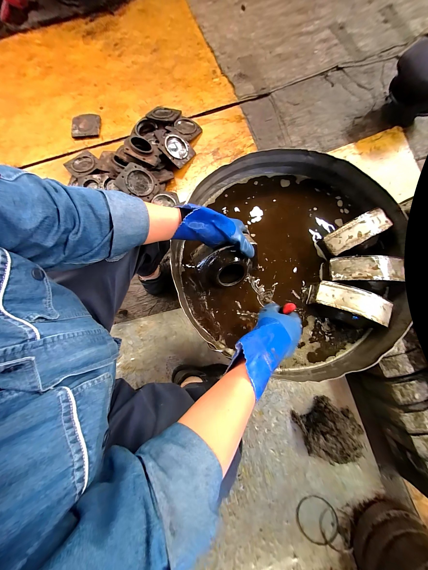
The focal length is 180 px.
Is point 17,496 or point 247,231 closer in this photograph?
point 17,496

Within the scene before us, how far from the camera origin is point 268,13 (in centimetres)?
115.2

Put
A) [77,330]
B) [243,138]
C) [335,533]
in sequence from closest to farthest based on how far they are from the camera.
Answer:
[77,330] < [335,533] < [243,138]

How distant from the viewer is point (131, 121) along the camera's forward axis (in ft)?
3.269

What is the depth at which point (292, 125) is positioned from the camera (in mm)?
945

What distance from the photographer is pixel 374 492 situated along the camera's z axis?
24.08 inches

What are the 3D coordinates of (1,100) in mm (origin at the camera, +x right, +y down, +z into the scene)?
(-1352, -1173, 1165)

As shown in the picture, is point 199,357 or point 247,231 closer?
point 247,231

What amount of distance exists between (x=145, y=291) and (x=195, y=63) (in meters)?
1.369

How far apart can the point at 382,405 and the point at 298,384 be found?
0.879 ft

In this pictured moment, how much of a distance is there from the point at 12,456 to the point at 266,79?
5.166 feet

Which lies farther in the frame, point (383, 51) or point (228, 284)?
point (383, 51)

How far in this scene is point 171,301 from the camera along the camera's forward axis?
78.1 centimetres

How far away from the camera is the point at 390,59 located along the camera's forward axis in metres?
1.043

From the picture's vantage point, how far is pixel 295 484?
2.045ft

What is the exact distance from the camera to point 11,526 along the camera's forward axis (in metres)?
0.124

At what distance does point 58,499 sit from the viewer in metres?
0.145

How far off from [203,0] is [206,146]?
1.230 metres

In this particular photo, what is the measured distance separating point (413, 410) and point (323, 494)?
16.02 inches

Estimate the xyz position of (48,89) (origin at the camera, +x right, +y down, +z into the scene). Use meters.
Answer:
(-1.028, -1.220, 1.140)

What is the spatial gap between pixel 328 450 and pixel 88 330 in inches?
32.73

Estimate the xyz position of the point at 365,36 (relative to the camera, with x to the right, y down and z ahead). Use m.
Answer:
(0.871, -1.425, 1.049)

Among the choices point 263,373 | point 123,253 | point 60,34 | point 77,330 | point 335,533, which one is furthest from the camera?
point 60,34
